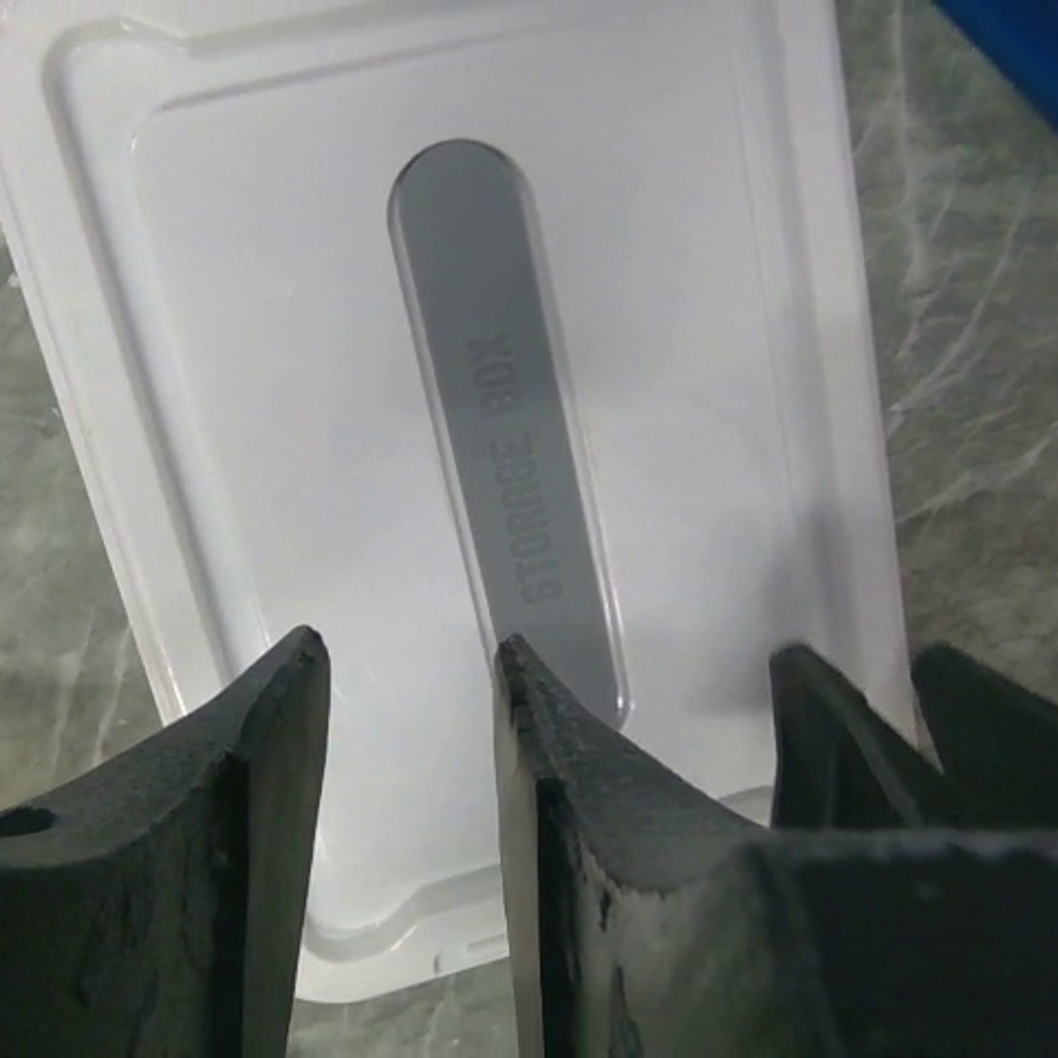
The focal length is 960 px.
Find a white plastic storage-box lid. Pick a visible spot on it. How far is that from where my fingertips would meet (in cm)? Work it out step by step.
Where the fingertips would meet: pixel (410, 647), depth ≈ 14.9 cm
White plastic storage-box lid: pixel (435, 243), depth ≈ 25.2 cm
Ahead = object depth - fingertip depth = 25.2 - 14.9 = 10.3 cm
Right of the fingertips ≈ 0.2 cm
Down from the fingertips ≈ -9.5 cm
Total distance = √(ahead² + right² + down²) = √(10.3² + 0.2² + (-9.5)²) = 14.0 cm
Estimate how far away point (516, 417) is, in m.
0.266
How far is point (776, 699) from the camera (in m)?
0.240
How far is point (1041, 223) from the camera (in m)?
0.277
